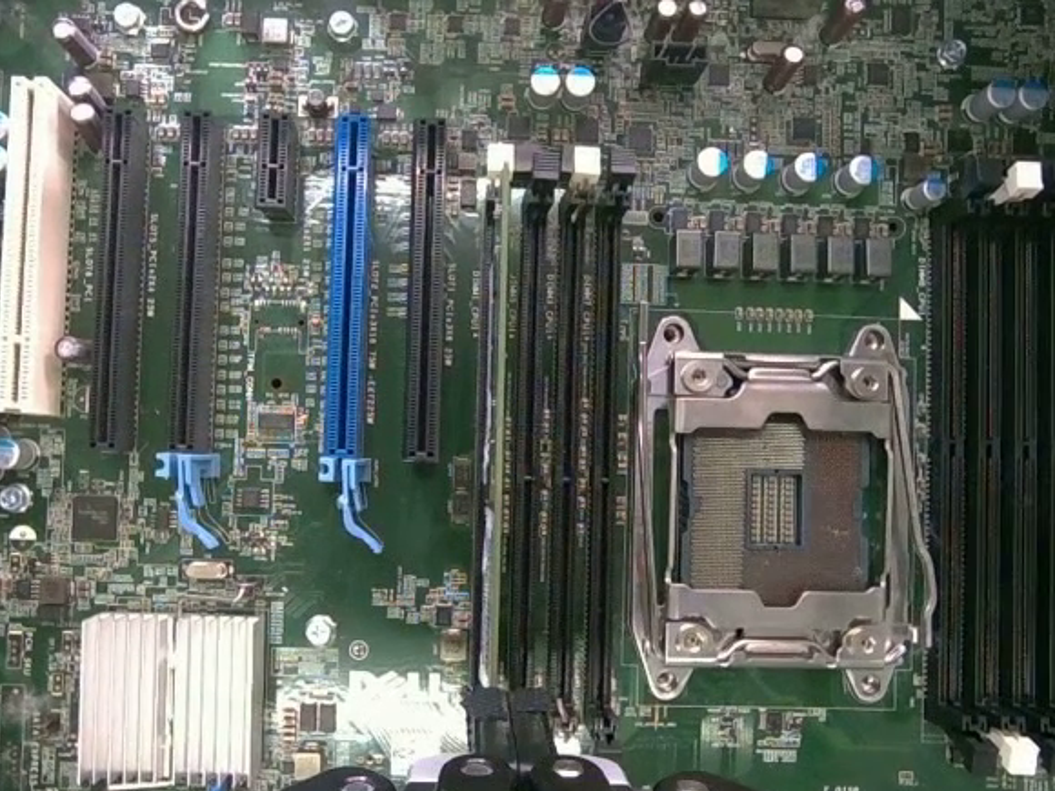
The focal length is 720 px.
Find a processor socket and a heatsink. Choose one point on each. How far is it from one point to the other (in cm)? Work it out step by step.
Processor socket: at (777, 499), depth ~ 19.6 cm
Heatsink: at (168, 695), depth ~ 18.3 cm
Offset in the image plane ~ 17.0 cm
Depth offset = 19.6 - 18.3 = 1.3 cm
Straight-line distance = sqrt(offset in the image plane**2 + depth offset**2) = sqrt(17.0**2 + 1.3**2) = 17.0 cm
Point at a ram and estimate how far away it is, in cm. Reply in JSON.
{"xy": [488, 437], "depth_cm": 19.2}
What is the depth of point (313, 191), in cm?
19.8
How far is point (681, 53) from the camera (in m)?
0.195
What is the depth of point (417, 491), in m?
0.196
